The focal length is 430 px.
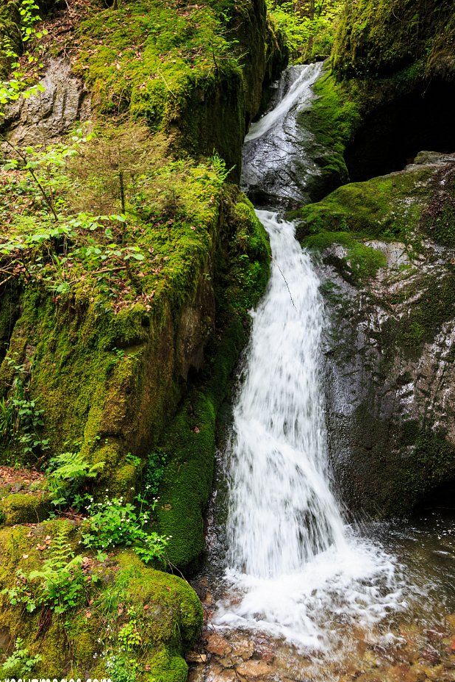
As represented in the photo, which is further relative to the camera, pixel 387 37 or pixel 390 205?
pixel 387 37

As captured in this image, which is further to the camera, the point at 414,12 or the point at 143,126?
the point at 414,12

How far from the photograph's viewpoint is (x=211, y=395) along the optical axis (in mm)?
5253

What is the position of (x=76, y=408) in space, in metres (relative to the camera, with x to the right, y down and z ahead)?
(-1.36, 0.61, 3.85)

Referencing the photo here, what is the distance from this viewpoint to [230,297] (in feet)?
20.2

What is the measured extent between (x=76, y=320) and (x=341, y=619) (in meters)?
3.61

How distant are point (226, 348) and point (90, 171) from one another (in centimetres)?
265

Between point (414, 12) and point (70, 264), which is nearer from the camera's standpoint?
point (70, 264)

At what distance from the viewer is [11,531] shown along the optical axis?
3.15m

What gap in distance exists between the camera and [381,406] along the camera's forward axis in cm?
555

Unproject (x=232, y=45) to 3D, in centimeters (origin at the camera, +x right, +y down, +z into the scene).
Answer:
(9, -516, 741)

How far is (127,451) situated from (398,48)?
9.59 meters

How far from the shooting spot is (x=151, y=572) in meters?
3.23

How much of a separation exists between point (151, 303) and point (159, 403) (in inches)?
40.0

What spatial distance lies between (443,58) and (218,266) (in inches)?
243

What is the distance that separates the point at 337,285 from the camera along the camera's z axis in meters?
6.70

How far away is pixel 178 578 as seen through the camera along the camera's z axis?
339cm

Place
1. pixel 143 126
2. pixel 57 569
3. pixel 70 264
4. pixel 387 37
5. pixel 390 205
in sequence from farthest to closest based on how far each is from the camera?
pixel 387 37, pixel 390 205, pixel 143 126, pixel 70 264, pixel 57 569

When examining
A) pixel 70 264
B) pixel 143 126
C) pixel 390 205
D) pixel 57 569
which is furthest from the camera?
pixel 390 205

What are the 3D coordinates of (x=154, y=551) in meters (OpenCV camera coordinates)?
(-0.59, 1.70, 3.44)

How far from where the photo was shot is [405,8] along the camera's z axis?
8.52m

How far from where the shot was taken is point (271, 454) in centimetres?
513

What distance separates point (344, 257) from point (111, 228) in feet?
12.8
